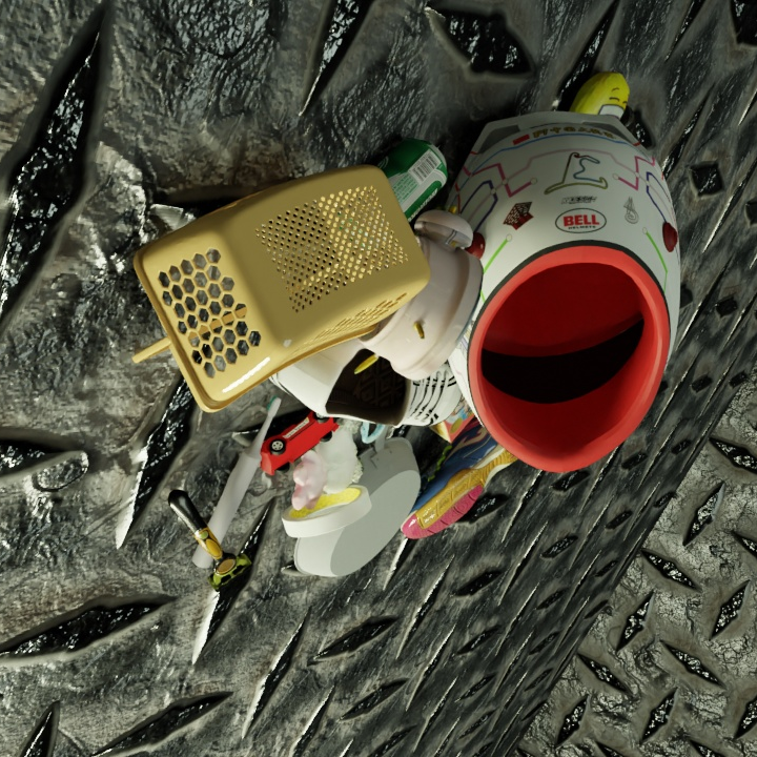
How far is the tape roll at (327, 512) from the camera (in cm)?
101.0
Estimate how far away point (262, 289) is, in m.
0.64
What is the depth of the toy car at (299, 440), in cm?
93.6
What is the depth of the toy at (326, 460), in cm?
99.1
